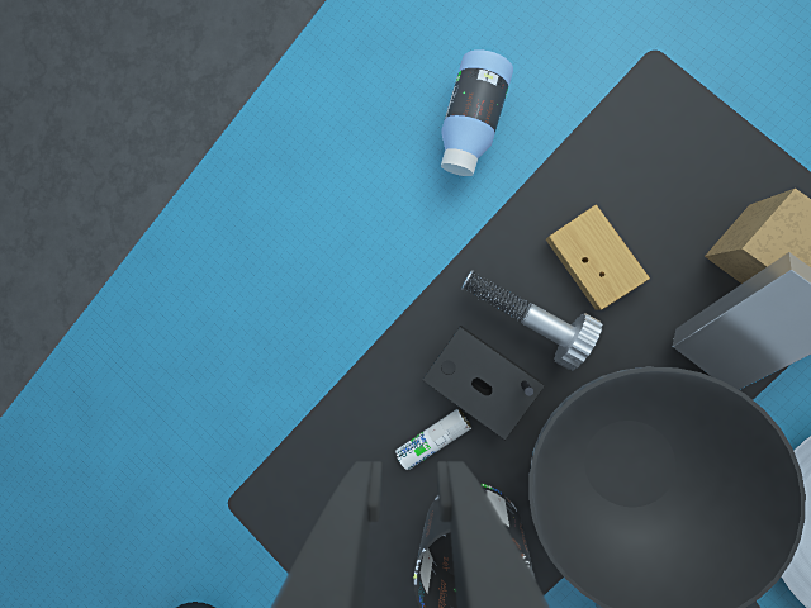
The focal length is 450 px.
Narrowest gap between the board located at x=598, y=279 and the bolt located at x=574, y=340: 1.0 cm
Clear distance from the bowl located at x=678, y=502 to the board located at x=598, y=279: 5.6 cm
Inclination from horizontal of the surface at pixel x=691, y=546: 48 deg
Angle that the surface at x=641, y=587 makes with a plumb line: 24 deg
